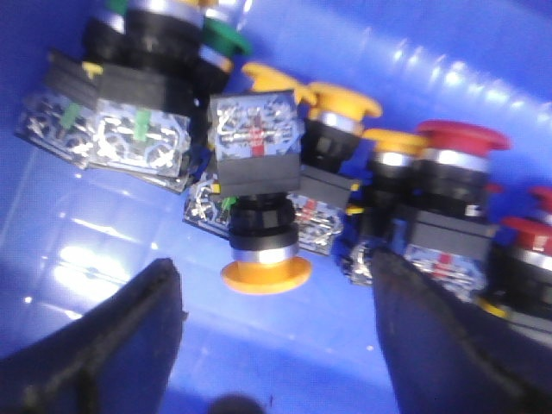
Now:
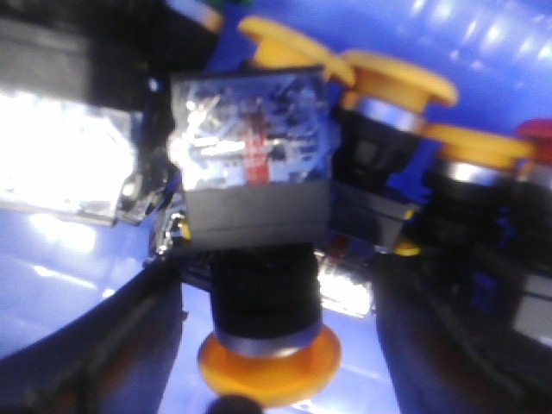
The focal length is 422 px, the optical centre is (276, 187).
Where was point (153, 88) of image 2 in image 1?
[197, 104]
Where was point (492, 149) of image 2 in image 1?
[403, 142]
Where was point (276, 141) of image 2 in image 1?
[268, 132]
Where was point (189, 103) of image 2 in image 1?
[219, 111]
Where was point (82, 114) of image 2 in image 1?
[160, 117]
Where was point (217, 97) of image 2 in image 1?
[235, 107]
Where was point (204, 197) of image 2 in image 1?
[227, 164]
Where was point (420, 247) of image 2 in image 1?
[363, 208]
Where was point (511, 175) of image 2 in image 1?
[415, 157]
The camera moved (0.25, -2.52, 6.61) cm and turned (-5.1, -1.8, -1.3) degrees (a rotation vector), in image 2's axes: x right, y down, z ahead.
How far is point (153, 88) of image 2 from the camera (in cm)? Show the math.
Match in image 1: (197, 104)
Lens distortion: small
Without the rotation = (197, 104) rotated by (5.1, 1.8, 1.3) degrees = (211, 63)
Disparity in x = 211 − 153 = 58 px
Pixels from centre = 211 − 276 = -65 px
Depth = (focal length × move right − pixels from centre × move ahead) ÷ disparity = (422 × 0.25 − (-65) × 6.61) ÷ 58 = (105.5 − (-429.65)) ÷ 58 = 535.15 ÷ 58 = 9.2 cm
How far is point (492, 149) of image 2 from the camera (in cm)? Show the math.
Match in image 1: (403, 142)
Lens distortion: small
Without the rotation = (403, 142) rotated by (5.1, 1.8, 1.3) degrees = (421, 106)
Disparity in x = 421 − 492 = -71 px
Pixels from centre = 421 − 276 = 145 px
Depth = (focal length × move right − pixels from centre × move ahead) ÷ disparity = (422 × 0.25 − 145 × 6.61) ÷ (-71) = (105.5 − 958.45) ÷ (-71) = -852.95 ÷ (-71) = 12.0 cm
